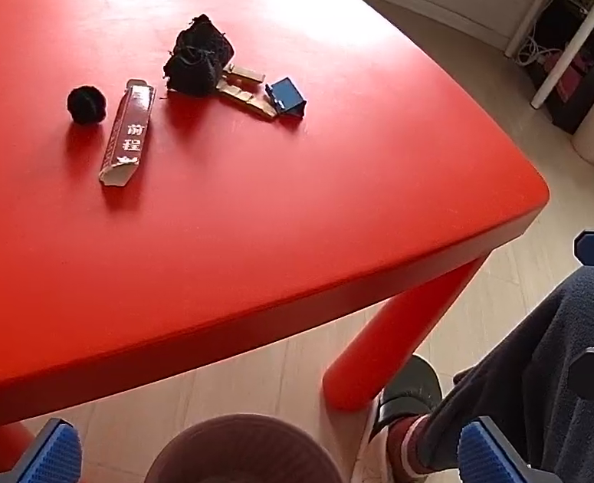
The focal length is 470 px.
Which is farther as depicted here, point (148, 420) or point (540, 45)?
point (540, 45)

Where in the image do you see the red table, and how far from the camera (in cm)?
(188, 238), 23.7 cm

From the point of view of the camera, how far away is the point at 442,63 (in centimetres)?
167.1

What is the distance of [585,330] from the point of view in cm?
28.8

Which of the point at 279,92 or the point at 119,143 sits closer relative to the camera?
the point at 119,143

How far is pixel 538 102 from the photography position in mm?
1673

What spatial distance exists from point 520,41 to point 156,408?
2169mm

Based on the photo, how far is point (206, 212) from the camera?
0.823 ft

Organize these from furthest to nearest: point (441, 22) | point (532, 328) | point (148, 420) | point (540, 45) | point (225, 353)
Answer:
1. point (441, 22)
2. point (540, 45)
3. point (148, 420)
4. point (532, 328)
5. point (225, 353)

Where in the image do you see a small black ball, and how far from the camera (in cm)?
(86, 106), 25.6 cm

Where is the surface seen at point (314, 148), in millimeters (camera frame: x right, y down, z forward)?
(12, -62, 311)

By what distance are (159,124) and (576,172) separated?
165.0cm

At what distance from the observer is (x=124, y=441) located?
582mm

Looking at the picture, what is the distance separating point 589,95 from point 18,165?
190.7cm

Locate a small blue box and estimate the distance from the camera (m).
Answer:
[286, 94], 0.326 m

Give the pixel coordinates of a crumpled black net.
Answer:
[198, 56]

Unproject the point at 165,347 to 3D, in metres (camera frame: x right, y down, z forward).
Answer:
(-0.059, 0.048, 0.204)

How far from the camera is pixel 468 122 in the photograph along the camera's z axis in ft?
1.319

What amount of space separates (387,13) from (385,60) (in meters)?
1.658

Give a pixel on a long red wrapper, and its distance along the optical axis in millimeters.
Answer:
(127,135), 253 millimeters

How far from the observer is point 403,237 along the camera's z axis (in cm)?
28.0

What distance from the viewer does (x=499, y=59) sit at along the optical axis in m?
1.927
